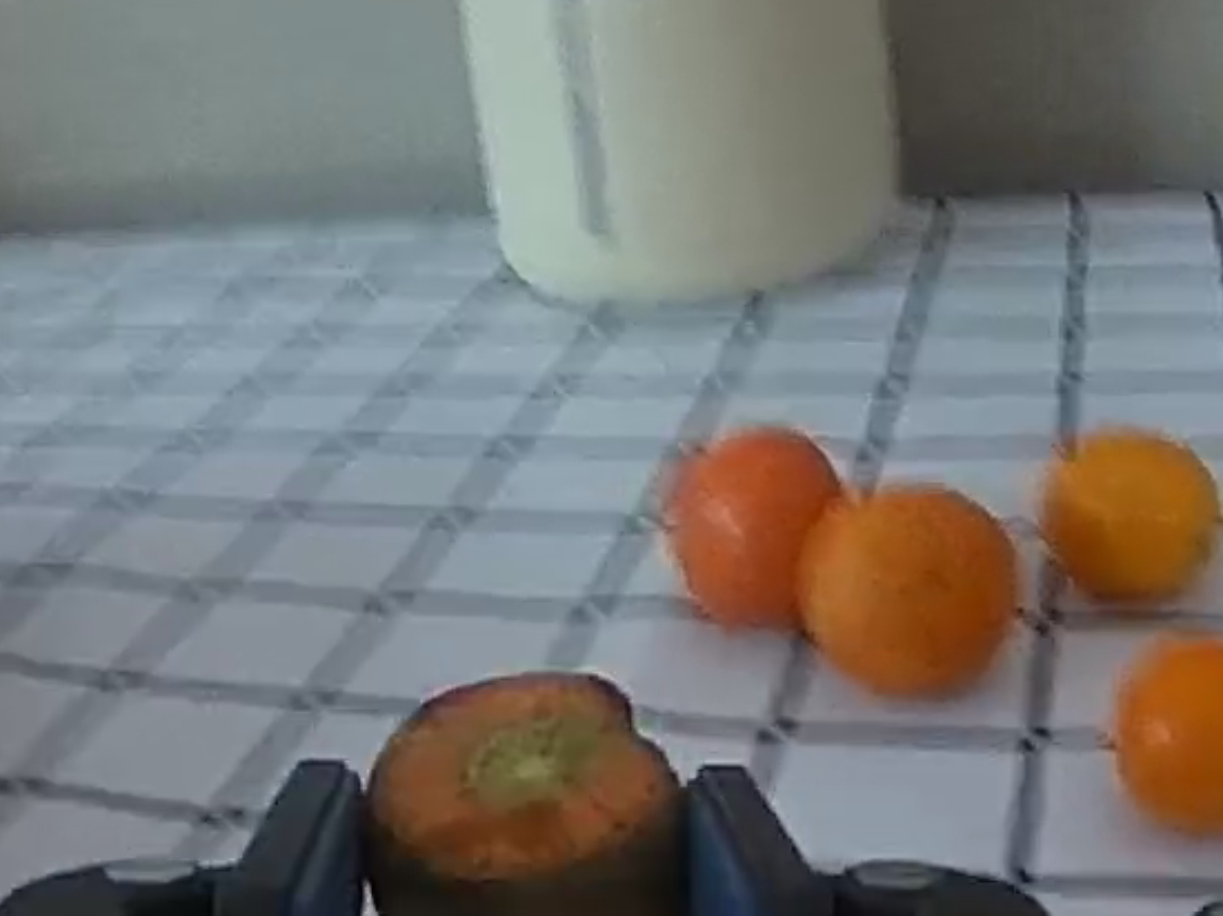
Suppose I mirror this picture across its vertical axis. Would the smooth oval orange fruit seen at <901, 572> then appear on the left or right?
Left.
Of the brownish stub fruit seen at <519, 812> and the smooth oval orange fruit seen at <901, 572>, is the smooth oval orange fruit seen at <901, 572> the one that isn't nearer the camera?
Yes.
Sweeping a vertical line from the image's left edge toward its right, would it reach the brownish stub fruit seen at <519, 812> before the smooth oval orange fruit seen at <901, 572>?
Yes.
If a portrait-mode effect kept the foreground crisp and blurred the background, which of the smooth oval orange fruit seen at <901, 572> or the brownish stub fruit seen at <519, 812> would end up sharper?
The brownish stub fruit.
